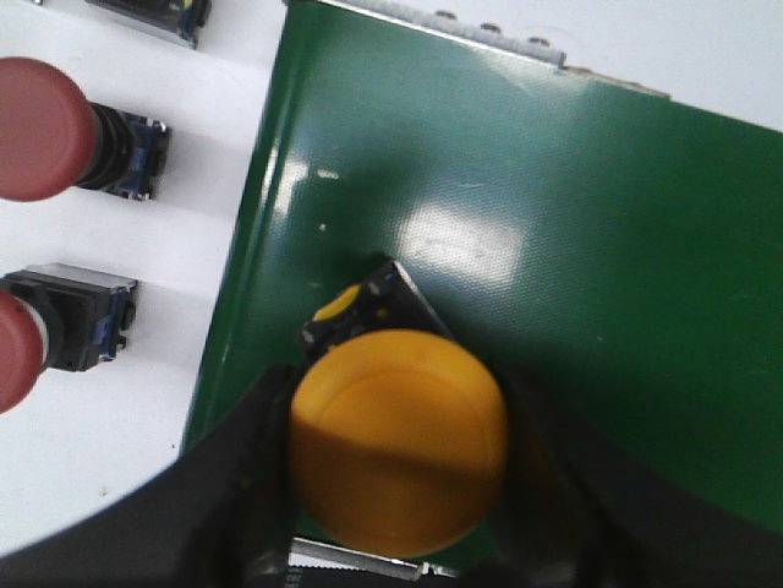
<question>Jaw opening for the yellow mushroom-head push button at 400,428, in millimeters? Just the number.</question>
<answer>35</answer>
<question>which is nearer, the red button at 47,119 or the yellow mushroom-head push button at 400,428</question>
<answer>yellow mushroom-head push button</answer>
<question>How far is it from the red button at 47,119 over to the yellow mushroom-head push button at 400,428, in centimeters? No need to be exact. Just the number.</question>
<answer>13</answer>
